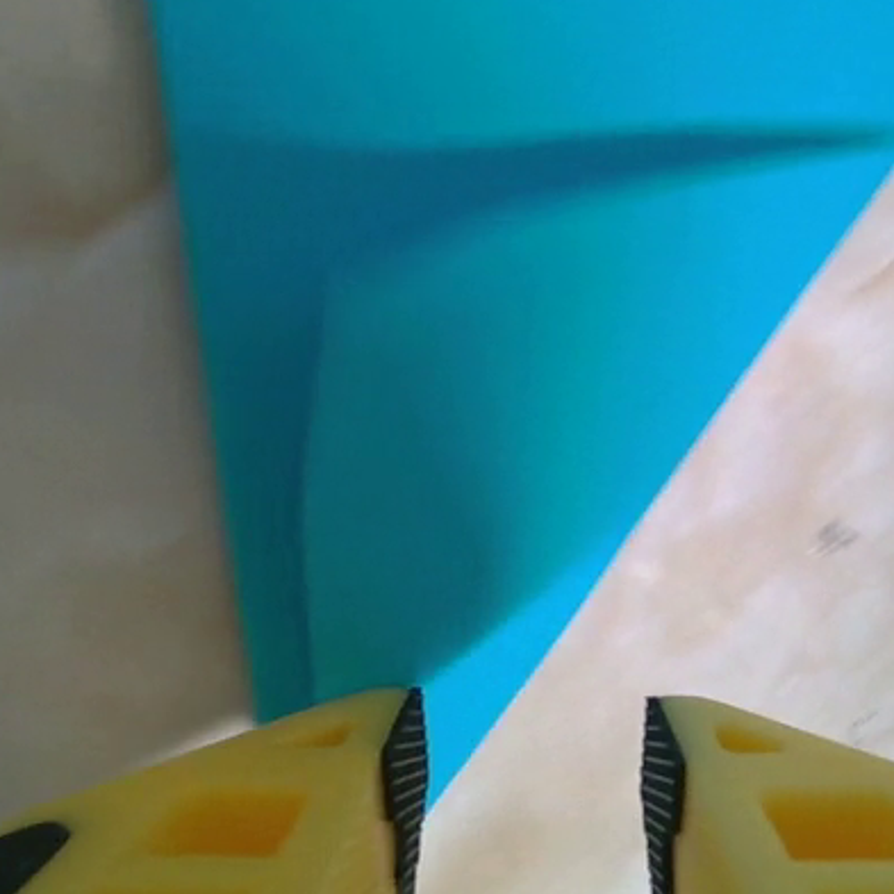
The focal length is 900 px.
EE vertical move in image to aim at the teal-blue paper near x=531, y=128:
up
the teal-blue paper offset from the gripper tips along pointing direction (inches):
1.1
